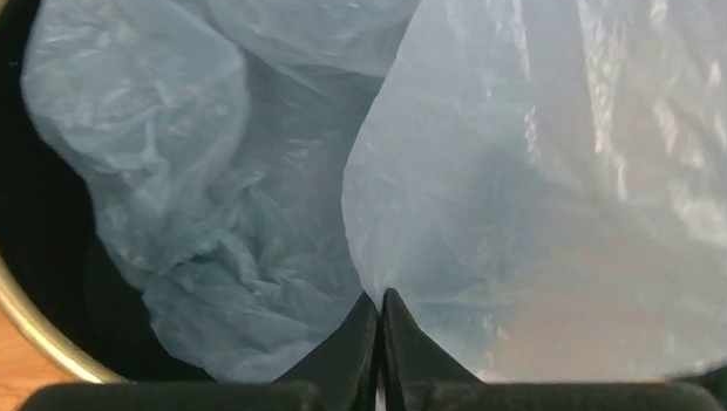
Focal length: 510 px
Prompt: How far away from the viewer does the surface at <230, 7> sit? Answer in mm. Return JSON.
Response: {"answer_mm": 197}

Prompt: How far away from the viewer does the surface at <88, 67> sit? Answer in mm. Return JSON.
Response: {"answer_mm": 186}

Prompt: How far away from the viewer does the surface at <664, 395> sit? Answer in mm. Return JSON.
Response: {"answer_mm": 34}

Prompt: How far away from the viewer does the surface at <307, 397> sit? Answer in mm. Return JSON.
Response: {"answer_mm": 37}

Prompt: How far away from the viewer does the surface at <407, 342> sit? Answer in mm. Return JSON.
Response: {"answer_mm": 99}

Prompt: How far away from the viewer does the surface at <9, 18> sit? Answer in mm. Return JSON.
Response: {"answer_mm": 171}

